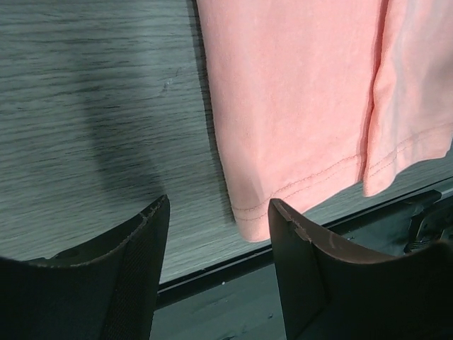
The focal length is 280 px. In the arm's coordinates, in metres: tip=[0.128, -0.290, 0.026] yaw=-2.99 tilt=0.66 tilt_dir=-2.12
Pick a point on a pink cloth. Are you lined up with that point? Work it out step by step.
Pink cloth: at (333, 91)
Going straight down, the gripper lands at: (209, 193)
Error right in the image ≈ 0.083 m
Error up in the image ≈ 0.054 m
Image right, in the arm's axes = (cos(yaw), sin(yaw)) = (cos(-2.99), sin(-2.99)) = (-0.989, -0.151)
Image up, in the arm's axes = (-sin(yaw), cos(yaw)) = (0.151, -0.989)
Move = error right × image right + error up × image up = 0.083 × (-0.989, -0.151) + 0.054 × (0.151, -0.989) = (-0.074, -0.066) m
Target = tip + move = (0.128, -0.290) + (-0.074, -0.066) = (0.054, -0.356) m
Length of the move = √((-0.074)² + (-0.066)²) = 0.099 m
Lined up (within 0.02 m)? 0.099 ≥ 0.02, so no
